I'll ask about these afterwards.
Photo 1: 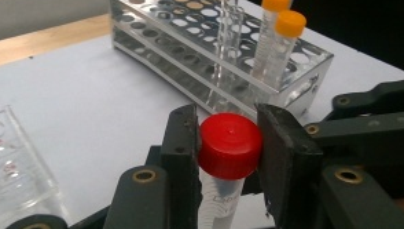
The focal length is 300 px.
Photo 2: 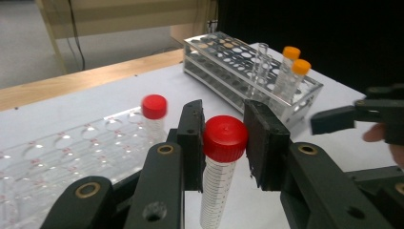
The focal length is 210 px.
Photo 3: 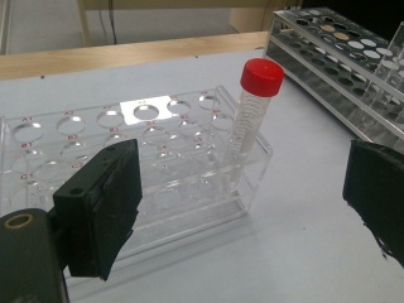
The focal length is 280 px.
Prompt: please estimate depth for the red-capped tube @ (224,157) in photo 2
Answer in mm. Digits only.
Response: 92

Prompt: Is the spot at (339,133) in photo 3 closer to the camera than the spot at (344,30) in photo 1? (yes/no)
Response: yes

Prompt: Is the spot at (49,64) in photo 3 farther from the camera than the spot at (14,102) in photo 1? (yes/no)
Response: yes

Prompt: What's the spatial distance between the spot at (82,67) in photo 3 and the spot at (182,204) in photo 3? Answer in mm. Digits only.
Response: 298

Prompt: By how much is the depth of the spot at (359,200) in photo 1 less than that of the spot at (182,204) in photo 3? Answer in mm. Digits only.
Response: 121

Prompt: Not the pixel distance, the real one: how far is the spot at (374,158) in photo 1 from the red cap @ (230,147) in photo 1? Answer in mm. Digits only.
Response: 76

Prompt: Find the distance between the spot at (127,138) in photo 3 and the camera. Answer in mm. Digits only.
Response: 174

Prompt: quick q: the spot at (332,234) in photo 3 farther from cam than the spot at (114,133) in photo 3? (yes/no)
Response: yes

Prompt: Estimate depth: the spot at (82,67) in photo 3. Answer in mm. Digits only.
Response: 389

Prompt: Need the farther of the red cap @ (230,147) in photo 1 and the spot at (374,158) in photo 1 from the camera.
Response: spot at (374,158) in photo 1

